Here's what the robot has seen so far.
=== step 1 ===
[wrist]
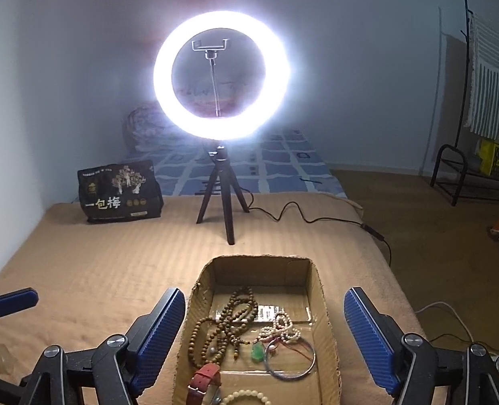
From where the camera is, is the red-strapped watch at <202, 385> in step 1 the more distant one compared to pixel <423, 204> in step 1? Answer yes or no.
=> no
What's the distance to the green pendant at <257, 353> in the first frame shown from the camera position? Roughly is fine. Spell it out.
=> twenty-eight centimetres
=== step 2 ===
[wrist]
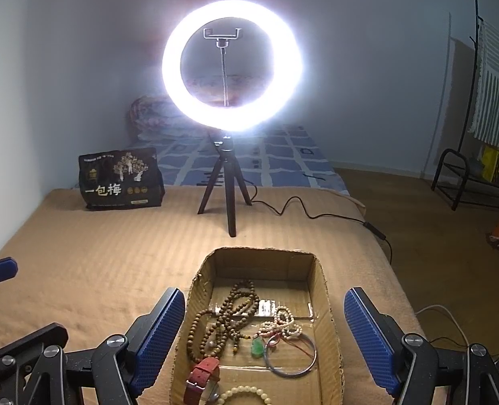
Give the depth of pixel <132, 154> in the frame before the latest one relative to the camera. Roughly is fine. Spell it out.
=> one hundred twenty-four centimetres
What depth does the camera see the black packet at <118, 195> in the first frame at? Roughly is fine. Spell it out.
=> fifty-nine centimetres
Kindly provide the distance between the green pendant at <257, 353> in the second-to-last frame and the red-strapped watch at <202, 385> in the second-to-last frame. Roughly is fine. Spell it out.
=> eleven centimetres
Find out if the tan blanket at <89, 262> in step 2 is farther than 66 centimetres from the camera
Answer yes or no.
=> no
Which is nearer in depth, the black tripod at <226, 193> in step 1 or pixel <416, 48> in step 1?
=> the black tripod at <226, 193> in step 1
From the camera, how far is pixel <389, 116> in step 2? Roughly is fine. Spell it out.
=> one hundred fifty-eight centimetres
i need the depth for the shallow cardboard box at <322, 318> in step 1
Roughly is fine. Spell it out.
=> twenty-eight centimetres
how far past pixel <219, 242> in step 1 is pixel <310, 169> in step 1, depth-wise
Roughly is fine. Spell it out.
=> forty-one centimetres
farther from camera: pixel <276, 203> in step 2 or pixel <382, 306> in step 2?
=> pixel <276, 203> in step 2
